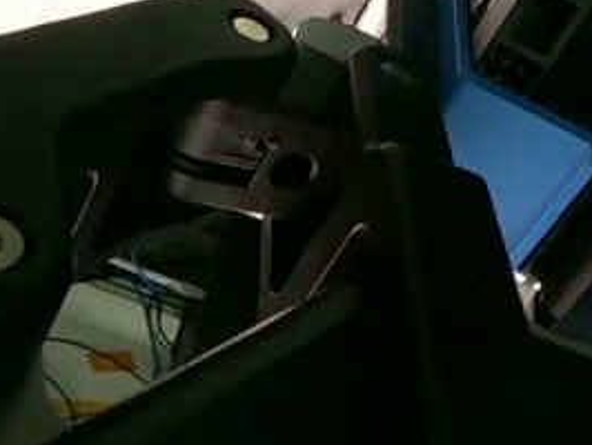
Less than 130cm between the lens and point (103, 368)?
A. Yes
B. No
B.
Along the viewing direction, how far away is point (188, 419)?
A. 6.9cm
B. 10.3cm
A.
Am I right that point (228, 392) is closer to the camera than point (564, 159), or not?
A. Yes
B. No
A.
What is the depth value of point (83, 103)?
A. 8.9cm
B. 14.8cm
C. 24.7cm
A.
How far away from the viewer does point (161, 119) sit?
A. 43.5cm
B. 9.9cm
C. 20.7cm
B.
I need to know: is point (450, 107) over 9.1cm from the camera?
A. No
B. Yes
B.
